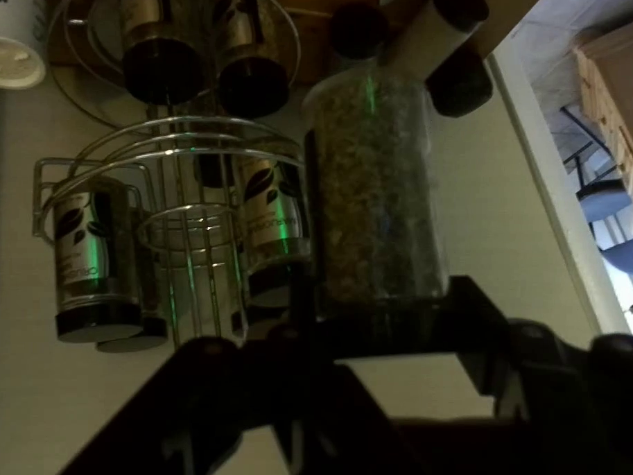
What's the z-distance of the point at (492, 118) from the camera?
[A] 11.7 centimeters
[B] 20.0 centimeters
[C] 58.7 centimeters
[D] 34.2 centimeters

C

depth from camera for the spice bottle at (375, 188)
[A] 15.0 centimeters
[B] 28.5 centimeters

A

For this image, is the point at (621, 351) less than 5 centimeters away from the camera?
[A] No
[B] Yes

A

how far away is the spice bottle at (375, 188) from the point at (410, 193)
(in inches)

0.4 inches.

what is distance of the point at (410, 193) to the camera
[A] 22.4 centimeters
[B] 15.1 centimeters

B

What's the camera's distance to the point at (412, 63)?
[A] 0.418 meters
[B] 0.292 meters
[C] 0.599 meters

A

